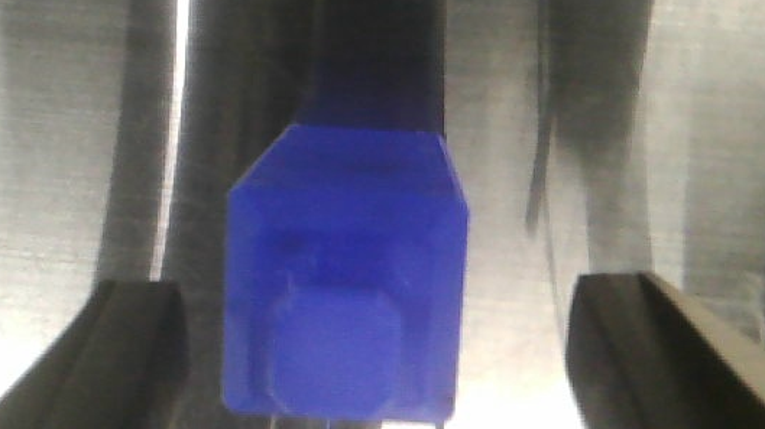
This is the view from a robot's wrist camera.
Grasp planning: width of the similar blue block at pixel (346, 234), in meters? I'd say 0.043 meters.
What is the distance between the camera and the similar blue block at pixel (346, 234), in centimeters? The depth is 12.8 centimeters.
